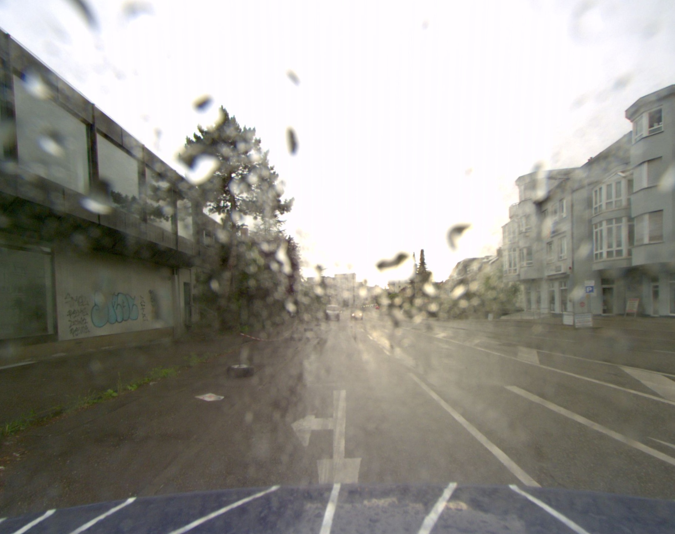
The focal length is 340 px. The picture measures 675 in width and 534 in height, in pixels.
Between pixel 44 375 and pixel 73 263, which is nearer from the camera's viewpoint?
pixel 44 375

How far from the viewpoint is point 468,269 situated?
2699 inches

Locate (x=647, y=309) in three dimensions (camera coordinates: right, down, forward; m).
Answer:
(19.22, 2.68, 21.04)

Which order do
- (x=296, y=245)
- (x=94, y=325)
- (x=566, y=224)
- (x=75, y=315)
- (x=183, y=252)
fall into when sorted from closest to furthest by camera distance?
(x=75, y=315)
(x=94, y=325)
(x=183, y=252)
(x=566, y=224)
(x=296, y=245)

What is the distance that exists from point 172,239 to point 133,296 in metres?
2.81

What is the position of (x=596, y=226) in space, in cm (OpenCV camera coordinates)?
(1686, -252, 2280)

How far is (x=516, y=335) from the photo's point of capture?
16381 mm

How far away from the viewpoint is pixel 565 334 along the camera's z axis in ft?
54.0

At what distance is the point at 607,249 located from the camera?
2146 centimetres

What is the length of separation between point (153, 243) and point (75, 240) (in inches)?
136

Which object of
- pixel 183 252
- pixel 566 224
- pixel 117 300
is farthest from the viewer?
pixel 566 224

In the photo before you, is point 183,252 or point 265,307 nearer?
point 183,252

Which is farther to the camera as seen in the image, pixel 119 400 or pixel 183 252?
pixel 183 252

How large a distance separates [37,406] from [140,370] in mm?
3190

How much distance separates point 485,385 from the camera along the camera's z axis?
671 centimetres

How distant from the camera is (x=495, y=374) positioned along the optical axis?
25.5ft

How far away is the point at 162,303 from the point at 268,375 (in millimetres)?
10022

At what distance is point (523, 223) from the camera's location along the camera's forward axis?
103ft

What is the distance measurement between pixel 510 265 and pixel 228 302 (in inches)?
1028

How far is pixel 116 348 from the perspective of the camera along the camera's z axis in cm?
1237

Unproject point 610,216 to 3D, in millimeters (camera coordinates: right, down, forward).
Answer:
(16687, -2978, 21497)

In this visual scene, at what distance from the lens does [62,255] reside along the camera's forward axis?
413 inches

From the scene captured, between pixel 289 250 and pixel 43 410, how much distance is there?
25534mm
